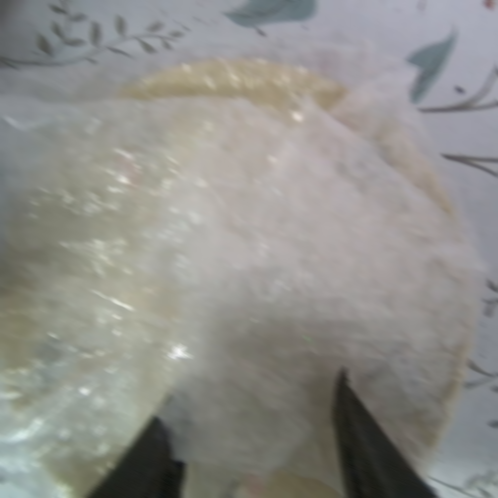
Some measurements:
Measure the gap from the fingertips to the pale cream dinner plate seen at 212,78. 105 millimetres
